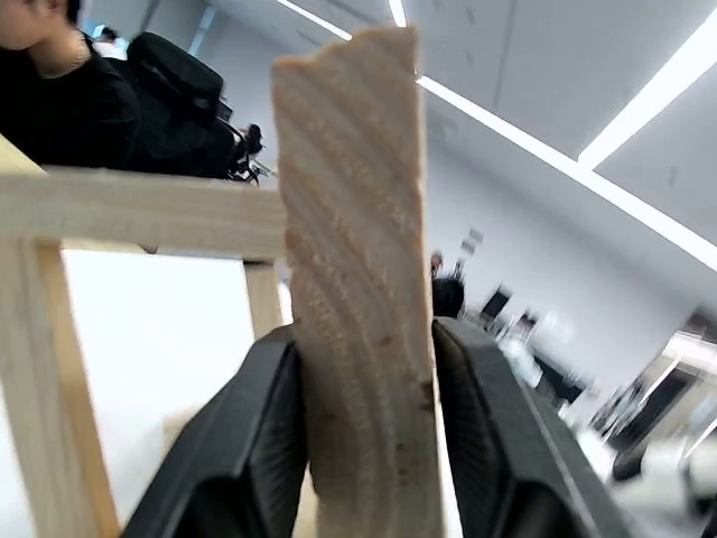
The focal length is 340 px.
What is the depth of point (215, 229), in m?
0.10
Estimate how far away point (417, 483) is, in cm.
7.7
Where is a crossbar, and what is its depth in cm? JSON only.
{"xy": [134, 210], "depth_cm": 10.5}
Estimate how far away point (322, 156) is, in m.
0.08
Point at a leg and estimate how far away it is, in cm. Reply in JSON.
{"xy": [63, 371], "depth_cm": 11.8}
